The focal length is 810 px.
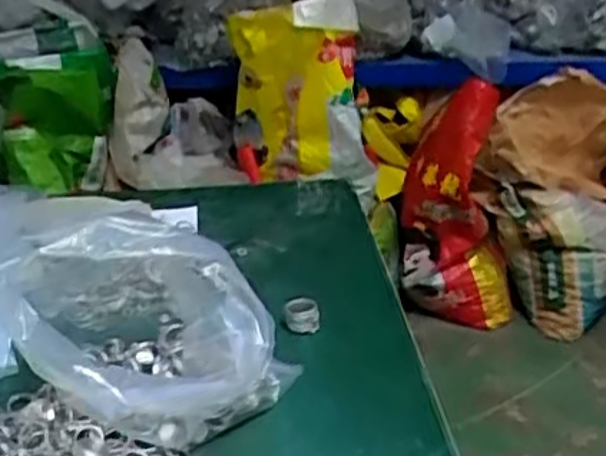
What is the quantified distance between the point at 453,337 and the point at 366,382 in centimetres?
135.3

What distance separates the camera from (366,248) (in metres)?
0.772

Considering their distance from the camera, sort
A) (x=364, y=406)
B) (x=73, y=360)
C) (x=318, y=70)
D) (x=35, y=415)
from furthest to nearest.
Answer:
(x=318, y=70), (x=364, y=406), (x=35, y=415), (x=73, y=360)

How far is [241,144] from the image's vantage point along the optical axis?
5.742 feet

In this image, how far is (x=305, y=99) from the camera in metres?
1.670

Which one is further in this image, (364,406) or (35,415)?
(364,406)

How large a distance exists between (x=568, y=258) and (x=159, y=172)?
94.3 centimetres

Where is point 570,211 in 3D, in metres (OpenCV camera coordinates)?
(0.617, -0.038, 1.868)

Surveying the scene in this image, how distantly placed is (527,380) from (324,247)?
3.737ft

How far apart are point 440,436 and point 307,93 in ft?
3.872

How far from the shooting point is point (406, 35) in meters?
1.873

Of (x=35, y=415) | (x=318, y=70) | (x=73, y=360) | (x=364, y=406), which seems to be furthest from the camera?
(x=318, y=70)

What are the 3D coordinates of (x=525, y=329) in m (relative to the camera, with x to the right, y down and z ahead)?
(0.539, 0.245, 1.967)

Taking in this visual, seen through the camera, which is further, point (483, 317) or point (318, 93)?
point (483, 317)

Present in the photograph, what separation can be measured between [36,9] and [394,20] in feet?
2.656

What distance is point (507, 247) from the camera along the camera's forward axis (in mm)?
1932

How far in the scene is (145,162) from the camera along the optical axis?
167.4 centimetres

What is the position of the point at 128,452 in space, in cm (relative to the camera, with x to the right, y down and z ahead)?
(-11.7, 15.0, 54.1)

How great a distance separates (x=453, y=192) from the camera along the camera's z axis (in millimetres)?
1792

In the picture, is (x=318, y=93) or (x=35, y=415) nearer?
(x=35, y=415)

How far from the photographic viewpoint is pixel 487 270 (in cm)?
188.6

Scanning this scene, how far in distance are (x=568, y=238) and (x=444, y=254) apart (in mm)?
284

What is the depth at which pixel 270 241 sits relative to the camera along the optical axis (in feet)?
2.674
